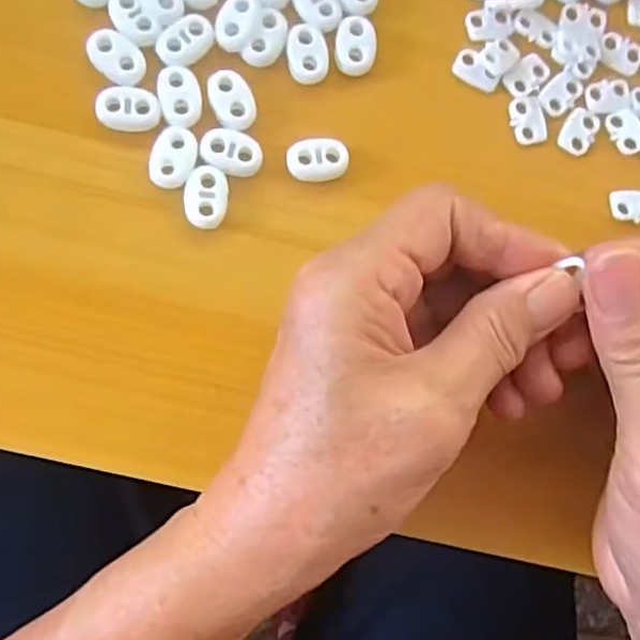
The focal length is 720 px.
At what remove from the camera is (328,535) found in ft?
0.630

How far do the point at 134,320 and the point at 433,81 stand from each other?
14.6cm

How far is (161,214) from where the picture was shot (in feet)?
0.838

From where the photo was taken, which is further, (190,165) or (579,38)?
(579,38)

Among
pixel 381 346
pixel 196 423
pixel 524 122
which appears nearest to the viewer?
pixel 381 346

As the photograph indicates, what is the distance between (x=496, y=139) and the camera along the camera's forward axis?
284mm

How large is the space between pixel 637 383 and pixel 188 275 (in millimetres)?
148

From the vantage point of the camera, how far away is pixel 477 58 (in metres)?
0.286

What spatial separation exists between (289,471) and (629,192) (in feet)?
0.598

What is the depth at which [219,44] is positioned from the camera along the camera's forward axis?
10.53 inches

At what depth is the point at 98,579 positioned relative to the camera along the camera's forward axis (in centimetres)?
20.6

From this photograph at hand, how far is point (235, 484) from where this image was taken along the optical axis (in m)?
0.200

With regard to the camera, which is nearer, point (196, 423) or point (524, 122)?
point (196, 423)

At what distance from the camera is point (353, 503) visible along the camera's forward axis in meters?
0.190

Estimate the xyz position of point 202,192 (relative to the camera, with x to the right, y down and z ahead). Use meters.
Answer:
(-0.042, -0.045, 0.256)

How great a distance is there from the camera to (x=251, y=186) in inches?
10.36

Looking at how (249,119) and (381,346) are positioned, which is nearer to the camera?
(381,346)

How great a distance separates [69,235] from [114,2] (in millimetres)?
87

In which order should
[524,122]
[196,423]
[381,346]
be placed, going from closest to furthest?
[381,346] → [196,423] → [524,122]

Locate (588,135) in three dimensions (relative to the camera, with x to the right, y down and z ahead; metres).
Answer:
(0.104, -0.071, 0.289)

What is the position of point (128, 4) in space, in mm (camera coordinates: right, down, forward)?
(-69, -114, 262)

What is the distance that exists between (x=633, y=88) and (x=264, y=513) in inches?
8.82

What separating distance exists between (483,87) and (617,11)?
0.219ft
